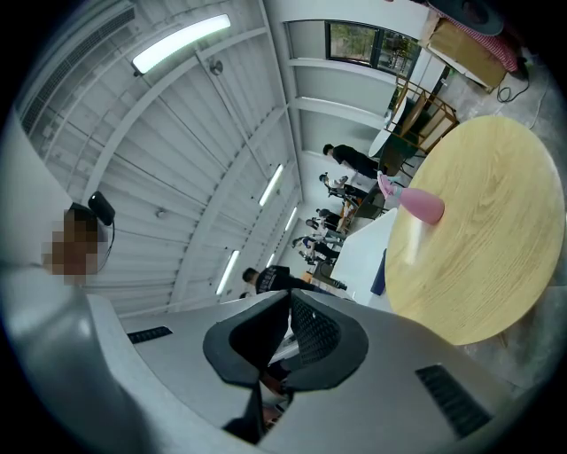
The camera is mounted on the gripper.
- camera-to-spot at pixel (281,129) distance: 9.4 ft
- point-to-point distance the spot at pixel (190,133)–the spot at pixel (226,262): 9.1 ft
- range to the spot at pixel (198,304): 7.9 ft
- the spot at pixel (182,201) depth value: 5.1 ft
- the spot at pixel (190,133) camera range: 4.0 ft
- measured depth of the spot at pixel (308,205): 15.5 ft
